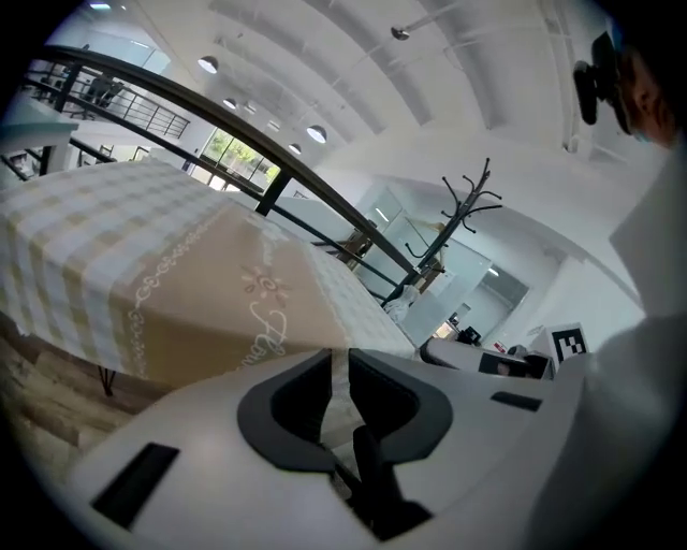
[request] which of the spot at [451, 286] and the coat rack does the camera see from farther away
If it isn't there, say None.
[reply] the spot at [451, 286]
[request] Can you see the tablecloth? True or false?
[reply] true
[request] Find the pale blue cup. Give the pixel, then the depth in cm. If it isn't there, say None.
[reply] None
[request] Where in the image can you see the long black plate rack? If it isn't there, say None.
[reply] None
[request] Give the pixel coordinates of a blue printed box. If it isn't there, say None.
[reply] None
